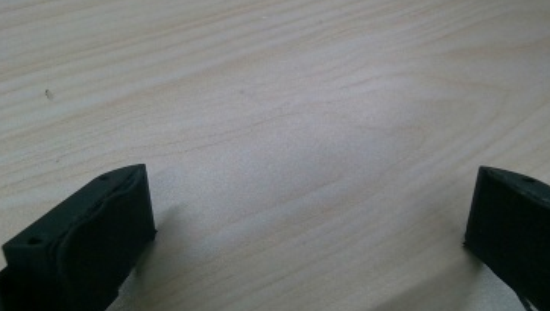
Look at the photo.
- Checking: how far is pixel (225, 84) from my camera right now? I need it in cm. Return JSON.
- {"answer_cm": 12.2}
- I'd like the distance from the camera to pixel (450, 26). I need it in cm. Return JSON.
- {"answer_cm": 13.4}
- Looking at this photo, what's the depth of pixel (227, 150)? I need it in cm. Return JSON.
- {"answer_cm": 10.9}
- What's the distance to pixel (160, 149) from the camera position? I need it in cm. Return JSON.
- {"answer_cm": 11.0}
